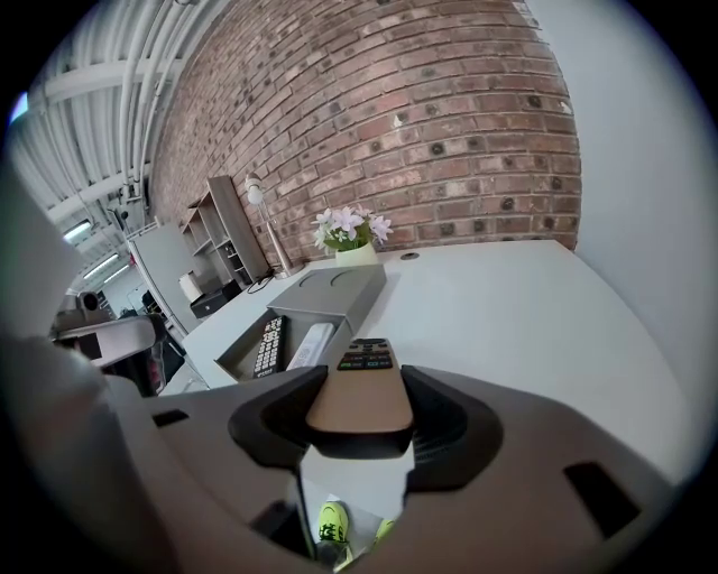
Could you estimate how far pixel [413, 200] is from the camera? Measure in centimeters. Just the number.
48.5
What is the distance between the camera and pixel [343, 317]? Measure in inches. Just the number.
10.6
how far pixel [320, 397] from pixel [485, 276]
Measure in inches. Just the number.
15.2
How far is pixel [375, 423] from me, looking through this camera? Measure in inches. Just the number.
2.2
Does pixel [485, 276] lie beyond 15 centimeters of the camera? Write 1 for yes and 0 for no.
1
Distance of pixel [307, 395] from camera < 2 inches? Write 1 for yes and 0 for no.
0
